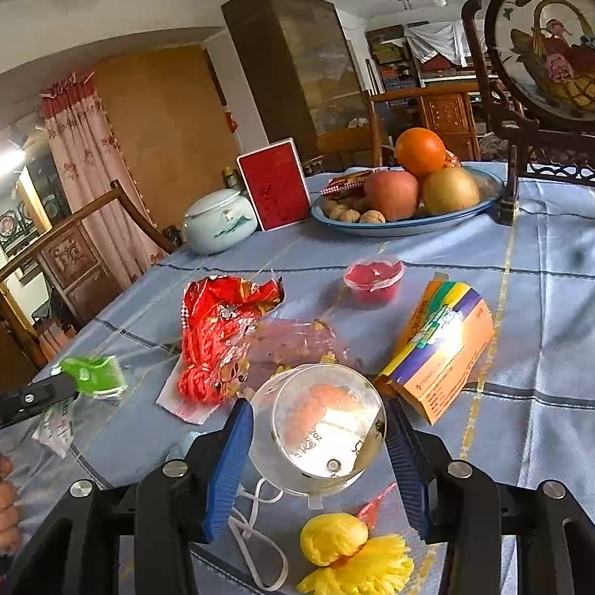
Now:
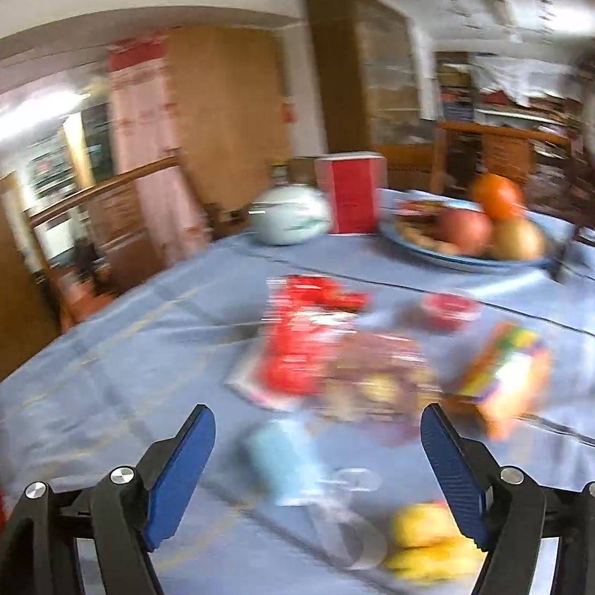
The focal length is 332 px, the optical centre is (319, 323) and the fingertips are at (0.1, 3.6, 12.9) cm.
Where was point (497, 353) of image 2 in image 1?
[425, 318]
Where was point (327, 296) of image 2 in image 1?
[236, 294]
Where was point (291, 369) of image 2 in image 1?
[200, 378]
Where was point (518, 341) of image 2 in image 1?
[447, 299]
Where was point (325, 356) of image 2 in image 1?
[233, 357]
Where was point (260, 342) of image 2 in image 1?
[183, 355]
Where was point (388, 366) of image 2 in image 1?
[299, 356]
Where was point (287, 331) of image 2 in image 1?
[196, 339]
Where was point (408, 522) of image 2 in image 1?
[318, 536]
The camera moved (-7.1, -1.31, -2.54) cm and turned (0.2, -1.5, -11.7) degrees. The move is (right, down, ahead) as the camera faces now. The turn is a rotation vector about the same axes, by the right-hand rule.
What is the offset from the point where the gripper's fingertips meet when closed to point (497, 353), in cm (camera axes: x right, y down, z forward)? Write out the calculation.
Same point in image 1: (425, 318)
Lens distortion: too large to triangulate
Depth by eye ≈ 24.6 cm
Right of the camera ≈ 14.8 cm
Down from the camera ≈ 2.6 cm
From the fingertips = (right, down, depth) − fingertips = (14.8, 2.6, 24.6) − (0.1, 3.6, 12.9) = (14.7, -1.0, 11.7) cm
Between the fingers? no
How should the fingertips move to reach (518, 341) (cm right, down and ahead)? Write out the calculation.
Same point in image 1: (447, 299)
Lens distortion: too large to triangulate
Depth by eye ≈ 24.8 cm
Right of the camera ≈ 17.1 cm
Down from the camera ≈ 1.6 cm
From the fingertips = (right, down, depth) − fingertips = (17.1, 1.6, 24.8) − (0.1, 3.6, 12.9) = (17.0, -2.0, 11.9) cm
Between the fingers? no
